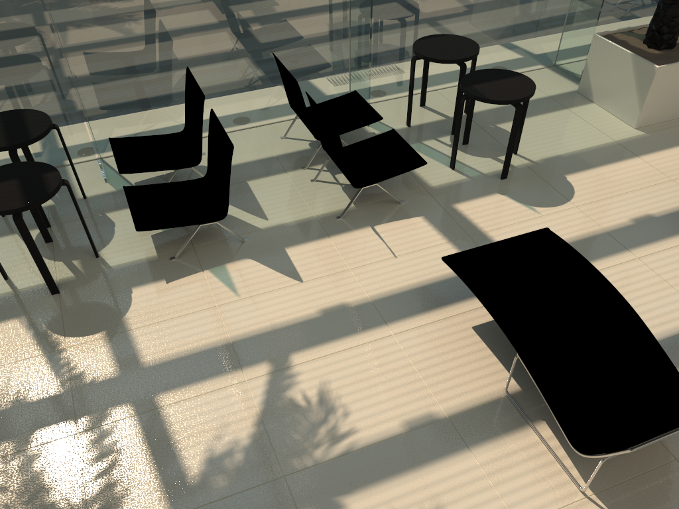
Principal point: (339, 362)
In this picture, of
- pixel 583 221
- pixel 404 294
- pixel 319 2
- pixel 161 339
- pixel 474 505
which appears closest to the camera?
pixel 474 505

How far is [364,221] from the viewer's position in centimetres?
523

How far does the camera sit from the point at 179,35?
18.1 ft

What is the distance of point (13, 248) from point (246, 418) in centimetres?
289

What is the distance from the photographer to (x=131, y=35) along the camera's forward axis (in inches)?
211

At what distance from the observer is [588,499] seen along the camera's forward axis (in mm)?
3387

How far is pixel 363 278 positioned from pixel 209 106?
289 centimetres

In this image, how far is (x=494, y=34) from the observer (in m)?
6.76

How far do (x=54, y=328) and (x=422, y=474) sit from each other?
2954 mm

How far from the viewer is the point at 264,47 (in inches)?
232

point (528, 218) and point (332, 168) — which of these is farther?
point (332, 168)

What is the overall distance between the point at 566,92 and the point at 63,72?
5.51 metres

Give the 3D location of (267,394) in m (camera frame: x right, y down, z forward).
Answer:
(-0.49, 0.22, 3.93)

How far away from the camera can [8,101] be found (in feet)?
17.5

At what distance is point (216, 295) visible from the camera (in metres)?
4.60

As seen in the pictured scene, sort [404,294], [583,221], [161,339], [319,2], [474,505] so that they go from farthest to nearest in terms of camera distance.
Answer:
1. [319,2]
2. [583,221]
3. [404,294]
4. [161,339]
5. [474,505]

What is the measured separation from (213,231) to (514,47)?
456 cm

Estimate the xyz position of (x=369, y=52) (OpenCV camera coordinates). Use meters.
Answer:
(0.31, -3.14, 5.86)

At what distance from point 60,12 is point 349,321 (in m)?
3.77

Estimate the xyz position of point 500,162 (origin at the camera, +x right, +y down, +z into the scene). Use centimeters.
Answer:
(163, -203, 587)

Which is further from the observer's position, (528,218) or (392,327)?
(528,218)

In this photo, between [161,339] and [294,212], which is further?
[294,212]

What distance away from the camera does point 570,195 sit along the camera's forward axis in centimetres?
546
